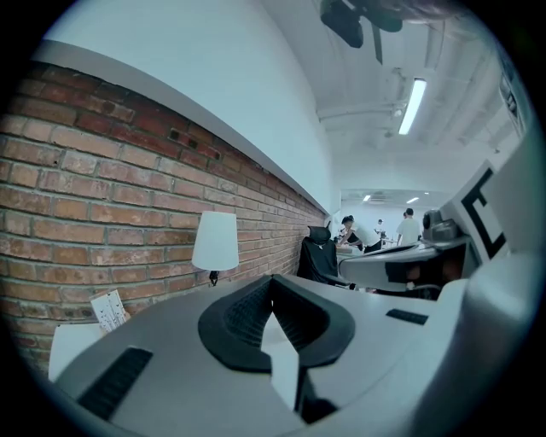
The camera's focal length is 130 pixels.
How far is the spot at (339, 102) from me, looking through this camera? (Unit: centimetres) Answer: It's 146.1 centimetres away.
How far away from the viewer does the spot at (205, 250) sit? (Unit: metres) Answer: Maybe 0.341 metres.
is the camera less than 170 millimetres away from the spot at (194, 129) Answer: no
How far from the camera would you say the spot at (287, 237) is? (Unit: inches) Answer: It's roughly 45.0 inches from the lens.
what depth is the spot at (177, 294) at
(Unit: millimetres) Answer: The camera is 365 millimetres from the spot at (177, 294).
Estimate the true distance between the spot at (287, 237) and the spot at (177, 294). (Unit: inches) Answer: 36.2 inches or so.
